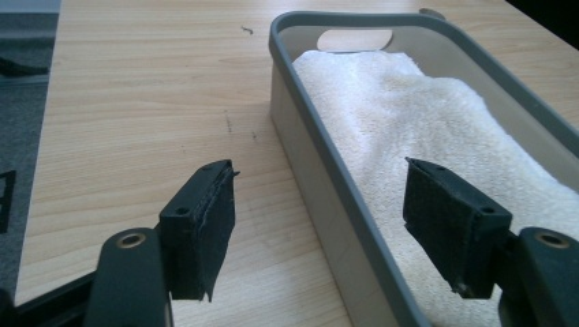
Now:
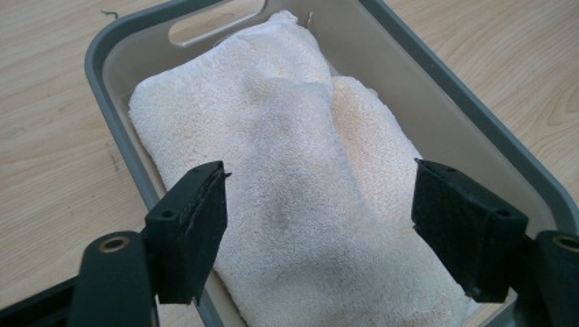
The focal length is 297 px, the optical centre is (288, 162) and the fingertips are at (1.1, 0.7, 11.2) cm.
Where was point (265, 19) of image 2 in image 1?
[389, 52]
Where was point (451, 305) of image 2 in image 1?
out of view
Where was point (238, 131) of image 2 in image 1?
[380, 103]
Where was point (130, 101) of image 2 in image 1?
[296, 60]
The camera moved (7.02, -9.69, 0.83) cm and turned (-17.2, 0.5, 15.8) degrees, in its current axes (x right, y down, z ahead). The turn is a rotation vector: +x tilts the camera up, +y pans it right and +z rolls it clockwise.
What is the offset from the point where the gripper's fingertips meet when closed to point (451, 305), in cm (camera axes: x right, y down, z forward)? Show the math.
In image 1: out of view, so can't triangulate
Depth ≈ 12.5 cm
Right of the camera ≈ 7.0 cm
Down from the camera ≈ 6.1 cm
Offset = (right, down, depth) − fingertips = (7.0, 6.1, 12.5) − (1.1, 0.7, 11.2) = (5.9, 5.4, 1.3) cm
Between the fingers? no
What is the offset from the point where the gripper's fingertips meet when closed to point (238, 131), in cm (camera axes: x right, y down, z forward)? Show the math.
In image 1: (380, 103)
Lens distortion: small
Corrected for the turn = (380, 103) rotated by (17.2, -0.5, -15.8) degrees = (354, -24)
Disparity in y = -24 − 131 = -155 px
Pixels from centre = -24 − 162 = -186 px
Depth = (focal length × move down − pixels from centre × move ahead) / disparity = (297 × (-9.69) − (-186) × 0.83) / (-155) = (-2877.93 − (-154.38)) / (-155) = -2723.55 / (-155) = 17.6 cm
Right of the camera = (x − centre x) × depth / focal length = (238 − 288) × 17.6 / 297 = -3.0 cm
Down from the camera = (y − centre y) × depth / focal length = (131 − 162) × 17.6 / 297 = -1.8 cm
Offset = (right, down, depth) − fingertips = (-3.0, -1.8, 17.6) − (1.1, 0.7, 11.2) = (-4.1, -2.5, 6.4) cm
Between the fingers? no
